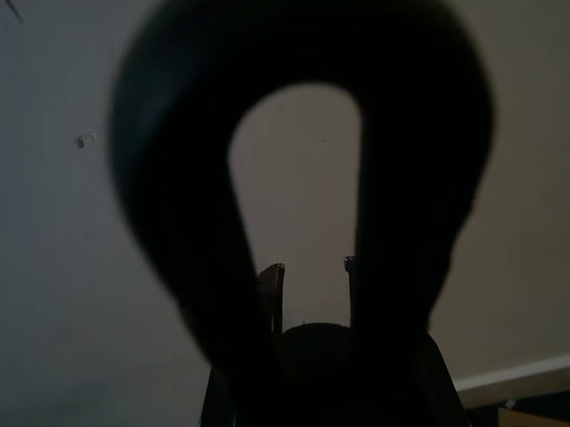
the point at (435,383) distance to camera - 0.07 meters
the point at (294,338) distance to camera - 0.08 meters
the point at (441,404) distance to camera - 0.07 meters
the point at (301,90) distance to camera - 0.24 meters
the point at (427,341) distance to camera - 0.08 meters
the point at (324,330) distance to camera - 0.08 meters
